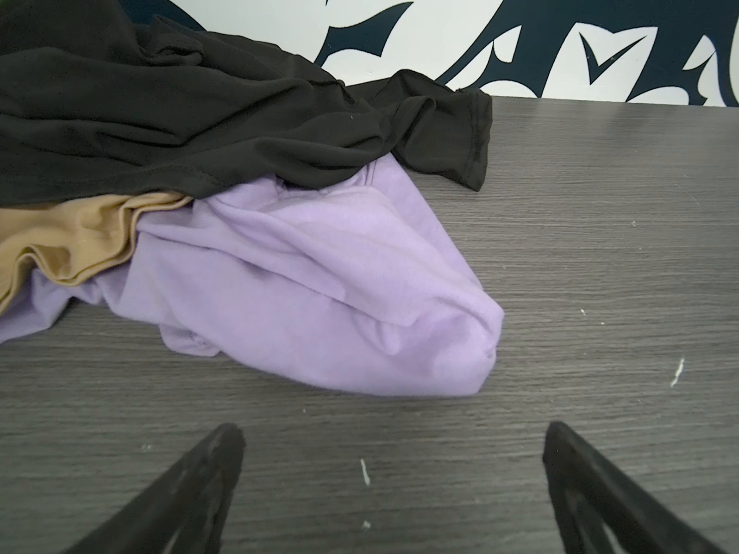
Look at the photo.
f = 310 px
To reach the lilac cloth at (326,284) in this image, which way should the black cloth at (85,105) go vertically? Down
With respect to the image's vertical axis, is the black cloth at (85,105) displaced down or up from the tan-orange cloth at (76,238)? Up
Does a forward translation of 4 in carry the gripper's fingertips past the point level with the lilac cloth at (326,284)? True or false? True
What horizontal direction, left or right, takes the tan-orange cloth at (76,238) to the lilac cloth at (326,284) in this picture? Right
